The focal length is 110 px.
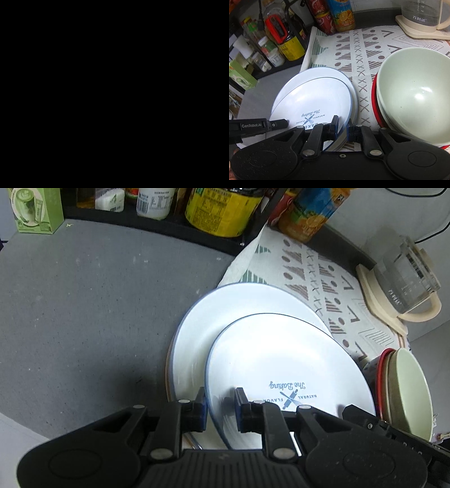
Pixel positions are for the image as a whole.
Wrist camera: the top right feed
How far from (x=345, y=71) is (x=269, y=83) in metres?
0.302

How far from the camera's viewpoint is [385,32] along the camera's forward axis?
33.0cm

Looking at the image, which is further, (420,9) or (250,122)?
(420,9)

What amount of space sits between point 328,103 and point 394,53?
135mm

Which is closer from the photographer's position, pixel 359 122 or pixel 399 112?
pixel 399 112

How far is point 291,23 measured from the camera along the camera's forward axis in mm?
241

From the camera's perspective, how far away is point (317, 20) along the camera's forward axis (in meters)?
0.369

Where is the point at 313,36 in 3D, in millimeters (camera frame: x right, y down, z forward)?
(-85, -175, 338)

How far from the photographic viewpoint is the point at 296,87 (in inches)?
9.09

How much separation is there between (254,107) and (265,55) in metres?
0.204

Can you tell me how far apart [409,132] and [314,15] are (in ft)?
1.468

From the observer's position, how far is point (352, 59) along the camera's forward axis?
0.994 ft

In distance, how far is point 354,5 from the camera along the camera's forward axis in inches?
14.59

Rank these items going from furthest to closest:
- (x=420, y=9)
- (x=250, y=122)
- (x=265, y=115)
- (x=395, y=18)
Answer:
1. (x=395, y=18)
2. (x=265, y=115)
3. (x=420, y=9)
4. (x=250, y=122)

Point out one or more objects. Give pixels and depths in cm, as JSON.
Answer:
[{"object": "red bowl", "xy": [374, 101], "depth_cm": 14.3}, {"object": "patterned cloth", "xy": [370, 41], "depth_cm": 32.8}, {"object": "printed plate", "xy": [314, 101], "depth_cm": 21.3}, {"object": "pale green bowl", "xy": [420, 95], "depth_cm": 16.9}, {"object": "orange juice bottle", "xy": [340, 10], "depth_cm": 31.7}]

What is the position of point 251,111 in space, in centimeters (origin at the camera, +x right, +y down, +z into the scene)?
(-33.5, 8.1, 33.6)

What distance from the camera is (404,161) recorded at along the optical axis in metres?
0.043

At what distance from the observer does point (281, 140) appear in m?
0.070
